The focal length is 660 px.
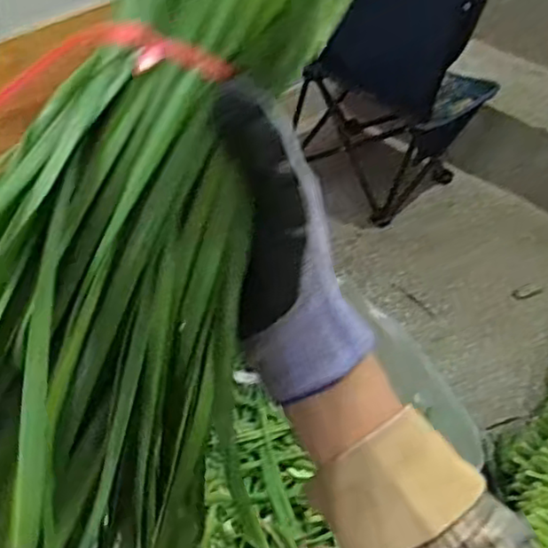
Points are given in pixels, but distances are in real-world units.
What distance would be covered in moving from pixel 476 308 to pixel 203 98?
4.246 ft

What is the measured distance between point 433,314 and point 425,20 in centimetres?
57.1

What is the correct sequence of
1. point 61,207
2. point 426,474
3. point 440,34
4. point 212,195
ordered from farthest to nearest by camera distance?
point 440,34 > point 426,474 > point 212,195 > point 61,207

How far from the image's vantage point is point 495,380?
1.314 m

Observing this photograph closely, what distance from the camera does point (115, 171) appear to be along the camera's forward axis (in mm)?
269

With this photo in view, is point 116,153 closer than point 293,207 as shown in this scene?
Yes

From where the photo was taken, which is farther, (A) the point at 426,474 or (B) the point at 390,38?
(B) the point at 390,38

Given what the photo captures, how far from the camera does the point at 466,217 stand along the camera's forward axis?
1.642 m

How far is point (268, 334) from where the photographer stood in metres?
0.329

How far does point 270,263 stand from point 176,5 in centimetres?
11.6

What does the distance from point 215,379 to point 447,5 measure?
1.265m

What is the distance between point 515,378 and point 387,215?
46.1cm

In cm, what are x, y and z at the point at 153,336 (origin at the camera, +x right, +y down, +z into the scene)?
(-5.3, 2.7, 28.2)

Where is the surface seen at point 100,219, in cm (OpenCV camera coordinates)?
(-7.2, -2.2, 26.8)

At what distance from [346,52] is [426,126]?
239 mm

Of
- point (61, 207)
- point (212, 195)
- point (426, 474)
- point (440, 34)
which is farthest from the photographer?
point (440, 34)

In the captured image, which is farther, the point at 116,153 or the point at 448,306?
the point at 448,306

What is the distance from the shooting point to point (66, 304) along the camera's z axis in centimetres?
26.6

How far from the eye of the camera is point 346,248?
151.4 centimetres

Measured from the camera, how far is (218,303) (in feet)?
0.977

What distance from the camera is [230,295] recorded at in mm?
301

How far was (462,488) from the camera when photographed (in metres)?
0.323

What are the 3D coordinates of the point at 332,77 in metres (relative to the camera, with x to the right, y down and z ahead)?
(0.114, -0.435, 1.621)
